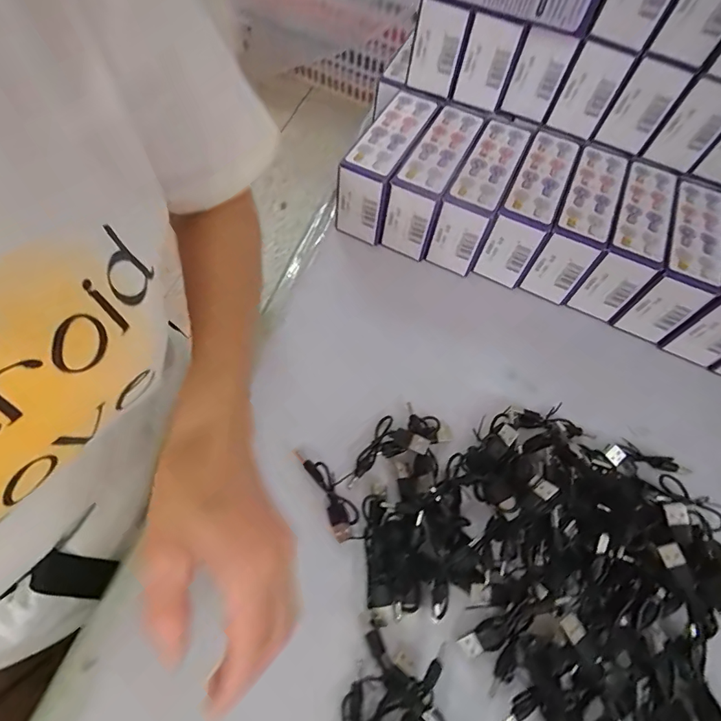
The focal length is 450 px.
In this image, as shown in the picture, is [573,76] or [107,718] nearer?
[107,718]

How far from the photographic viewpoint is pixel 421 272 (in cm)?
45.3

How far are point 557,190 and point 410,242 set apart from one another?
0.14 meters

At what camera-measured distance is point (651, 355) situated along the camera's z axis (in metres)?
0.43

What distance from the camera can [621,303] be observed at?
1.339ft

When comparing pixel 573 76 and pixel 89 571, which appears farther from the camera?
pixel 573 76

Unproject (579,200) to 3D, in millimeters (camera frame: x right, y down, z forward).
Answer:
(187, -137, 386)

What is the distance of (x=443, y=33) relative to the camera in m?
0.40

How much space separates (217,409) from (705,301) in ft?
1.27

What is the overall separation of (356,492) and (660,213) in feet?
1.17

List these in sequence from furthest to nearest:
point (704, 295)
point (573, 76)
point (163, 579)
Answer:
point (573, 76), point (704, 295), point (163, 579)

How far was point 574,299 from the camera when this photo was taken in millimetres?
429

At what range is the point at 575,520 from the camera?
310 mm

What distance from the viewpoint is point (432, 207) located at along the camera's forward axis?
1.274ft

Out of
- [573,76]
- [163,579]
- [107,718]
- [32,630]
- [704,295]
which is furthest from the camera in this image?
[573,76]

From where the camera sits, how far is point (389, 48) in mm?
1537

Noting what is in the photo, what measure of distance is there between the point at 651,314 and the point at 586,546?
0.705ft

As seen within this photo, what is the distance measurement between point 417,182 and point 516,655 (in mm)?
356

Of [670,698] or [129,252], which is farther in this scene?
[670,698]

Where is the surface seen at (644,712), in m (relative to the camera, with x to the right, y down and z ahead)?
(0.171, 0.211, 0.271)

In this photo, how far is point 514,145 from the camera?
1.400 ft

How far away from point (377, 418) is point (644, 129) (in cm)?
36.6

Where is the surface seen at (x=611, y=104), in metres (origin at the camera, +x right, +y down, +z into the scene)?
(0.230, -0.234, 0.413)
